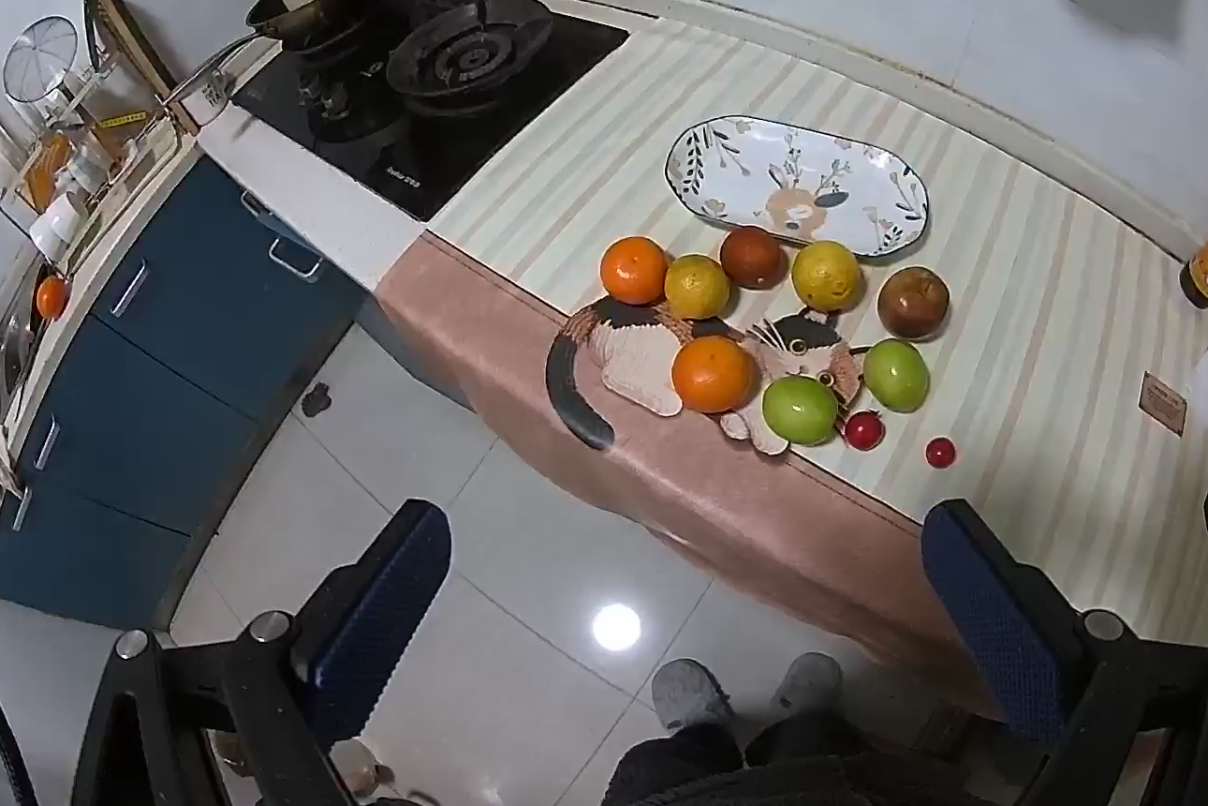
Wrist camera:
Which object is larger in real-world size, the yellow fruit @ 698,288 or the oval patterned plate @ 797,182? The oval patterned plate
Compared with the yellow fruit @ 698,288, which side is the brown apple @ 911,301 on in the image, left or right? Right
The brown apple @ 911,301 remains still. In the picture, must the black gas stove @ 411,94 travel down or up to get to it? Down
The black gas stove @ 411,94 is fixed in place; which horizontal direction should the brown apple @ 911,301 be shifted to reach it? Left
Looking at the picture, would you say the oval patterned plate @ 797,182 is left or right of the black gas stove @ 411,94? Right
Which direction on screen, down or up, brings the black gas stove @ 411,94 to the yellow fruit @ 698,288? Down
